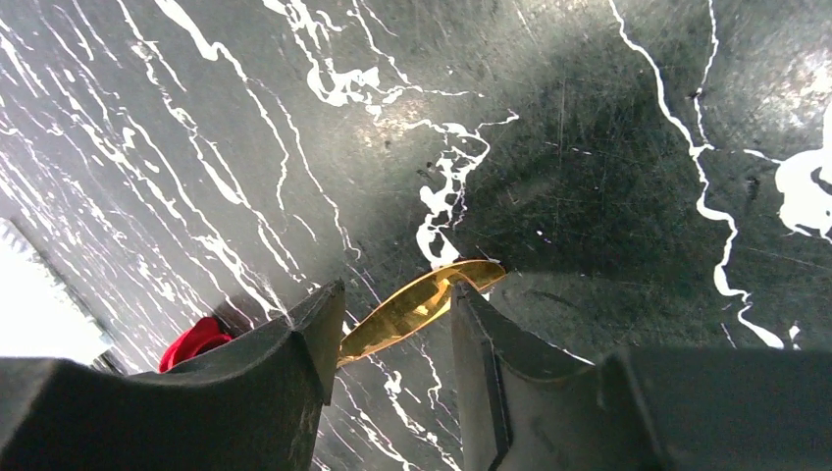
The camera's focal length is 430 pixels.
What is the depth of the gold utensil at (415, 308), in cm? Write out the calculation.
Physical size: about 1.7 cm
Endpoints: (402, 288), (425, 324)
Apparent size = sqrt((425 - 402)^2 + (324 - 288)^2) = 43 px
Depth = focal length * physical size / apparent size = 430 * 1.7 / 43 = 17.0 cm
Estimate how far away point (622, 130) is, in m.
0.107
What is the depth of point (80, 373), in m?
0.035
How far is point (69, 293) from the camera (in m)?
0.528
